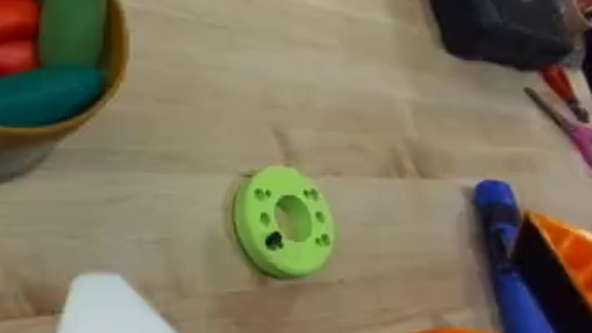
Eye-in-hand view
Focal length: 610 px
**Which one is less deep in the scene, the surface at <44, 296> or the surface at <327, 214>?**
The surface at <44, 296>.

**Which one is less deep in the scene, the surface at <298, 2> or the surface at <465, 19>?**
The surface at <298, 2>.

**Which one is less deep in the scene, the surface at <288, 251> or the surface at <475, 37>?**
The surface at <288, 251>.

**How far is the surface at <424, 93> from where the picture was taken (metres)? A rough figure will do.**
0.71m.

